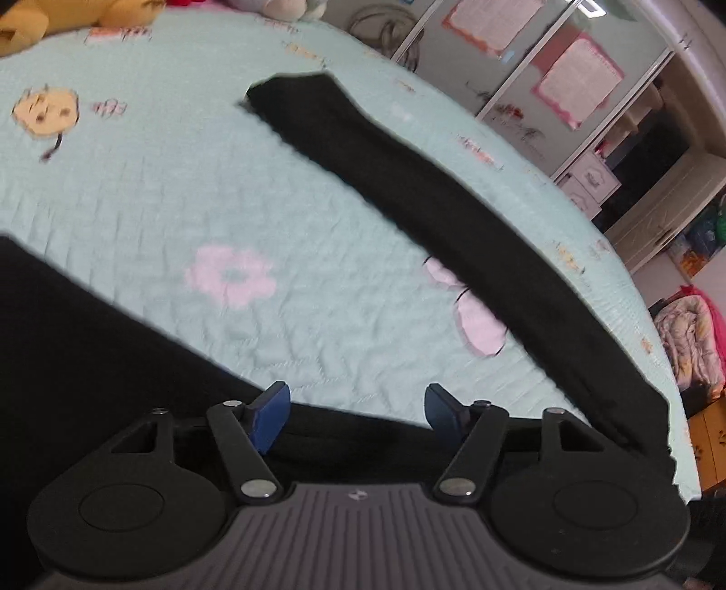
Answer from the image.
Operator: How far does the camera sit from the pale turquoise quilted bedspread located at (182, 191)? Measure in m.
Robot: Depth: 0.21 metres.
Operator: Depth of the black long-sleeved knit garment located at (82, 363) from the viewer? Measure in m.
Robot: The camera is 0.11 metres from the black long-sleeved knit garment located at (82, 363).
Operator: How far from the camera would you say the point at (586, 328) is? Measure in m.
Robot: It's about 0.42 metres away.
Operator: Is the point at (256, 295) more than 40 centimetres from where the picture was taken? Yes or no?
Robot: no
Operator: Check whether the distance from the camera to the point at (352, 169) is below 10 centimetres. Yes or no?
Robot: no
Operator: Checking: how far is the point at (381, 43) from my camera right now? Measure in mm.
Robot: 1788 millimetres.
